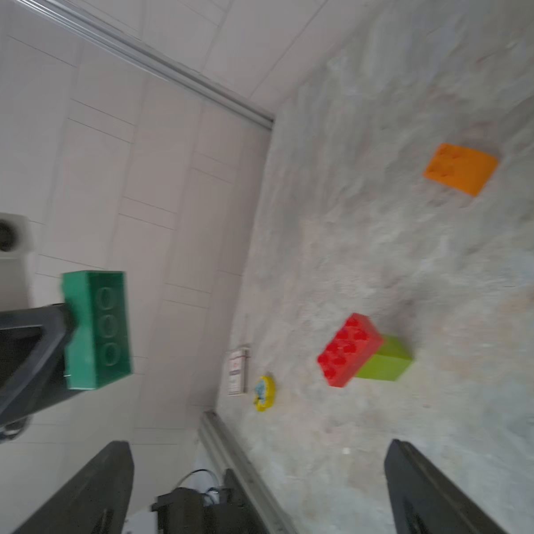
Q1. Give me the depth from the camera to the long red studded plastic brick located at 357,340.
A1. ~28.0 centimetres.

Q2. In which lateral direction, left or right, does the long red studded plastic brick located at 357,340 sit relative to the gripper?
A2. Right.

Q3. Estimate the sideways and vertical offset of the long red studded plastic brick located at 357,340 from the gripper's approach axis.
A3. Right 9.2 centimetres, down 8.3 centimetres.

